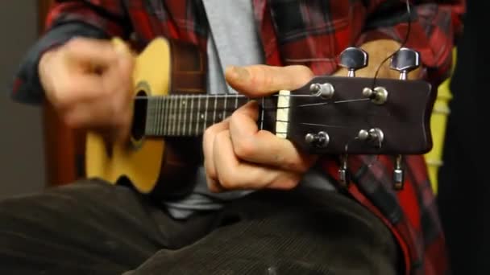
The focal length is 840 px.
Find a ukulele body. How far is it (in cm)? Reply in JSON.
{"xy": [155, 152], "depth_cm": 94.3}
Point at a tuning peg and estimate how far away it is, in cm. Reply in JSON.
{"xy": [398, 174], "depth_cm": 64.6}
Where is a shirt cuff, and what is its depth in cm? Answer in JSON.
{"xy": [32, 58], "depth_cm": 102.5}
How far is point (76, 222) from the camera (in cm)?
84.8
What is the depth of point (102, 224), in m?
0.86
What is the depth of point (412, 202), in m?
0.82
